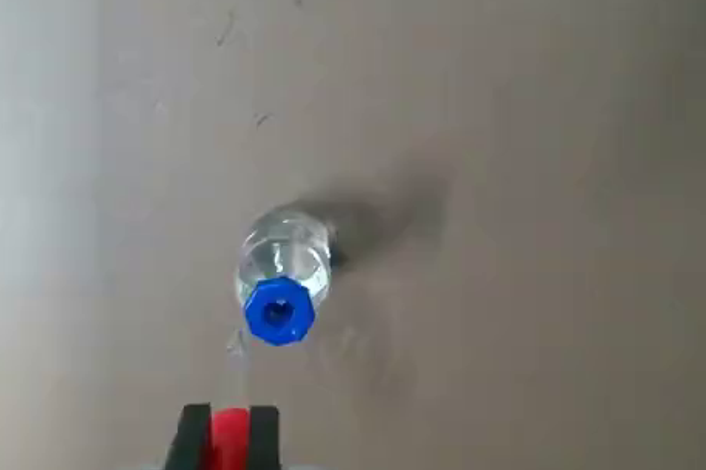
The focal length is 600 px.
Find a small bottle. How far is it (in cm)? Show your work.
Location: (283, 272)
Edge pixels: (237, 275), (329, 275)
Apparent size = 329 - 237 = 92 px
Real size ≈ 5.3 cm
Depth = focal length * real size / apparent size = 600 * 5.3 / 92 = 34.6 cm
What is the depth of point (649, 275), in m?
0.397
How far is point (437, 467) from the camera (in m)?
0.455
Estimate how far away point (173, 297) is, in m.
0.424
